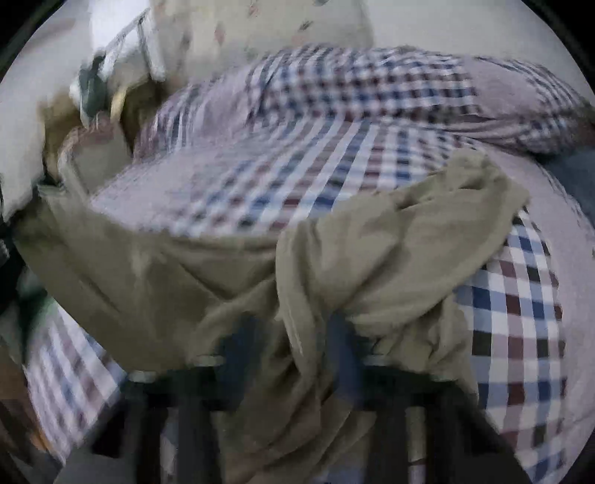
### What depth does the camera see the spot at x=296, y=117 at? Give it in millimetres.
570

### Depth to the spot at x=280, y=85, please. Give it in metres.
0.53

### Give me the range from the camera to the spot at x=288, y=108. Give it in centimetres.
55

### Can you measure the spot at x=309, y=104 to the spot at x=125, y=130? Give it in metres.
1.18

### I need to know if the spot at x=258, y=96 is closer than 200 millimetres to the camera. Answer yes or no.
no

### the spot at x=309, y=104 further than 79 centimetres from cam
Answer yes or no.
no

